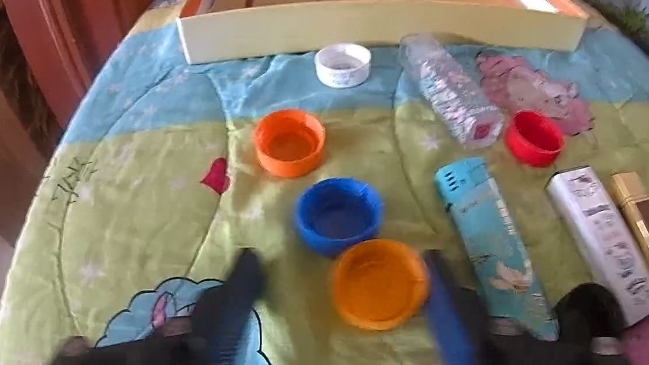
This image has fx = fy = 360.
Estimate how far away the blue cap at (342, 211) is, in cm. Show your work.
Physical size ≈ 3.3 cm
Edges: (298, 233), (378, 194)
Size in pixels = √((378 − 298)² + (233 − 194)²) = 89 px
Distance = focal length × physical size / size in pixels = 360 × 3.3 / 89 = 13.3 cm
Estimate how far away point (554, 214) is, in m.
0.14
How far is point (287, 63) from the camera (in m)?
0.20
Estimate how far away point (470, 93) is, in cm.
16.5
